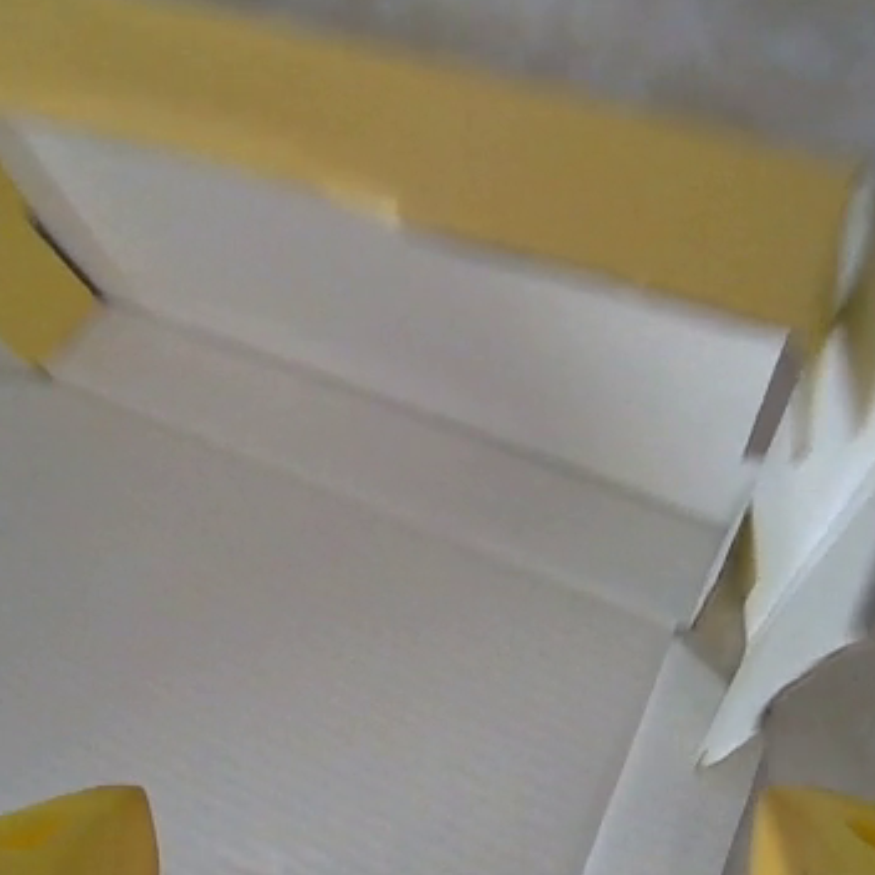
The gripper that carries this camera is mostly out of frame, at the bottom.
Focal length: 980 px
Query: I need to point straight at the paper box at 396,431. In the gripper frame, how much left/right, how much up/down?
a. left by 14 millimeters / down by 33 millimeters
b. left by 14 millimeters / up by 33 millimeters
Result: a.
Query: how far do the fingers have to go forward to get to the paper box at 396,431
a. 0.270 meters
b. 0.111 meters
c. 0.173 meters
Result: c.
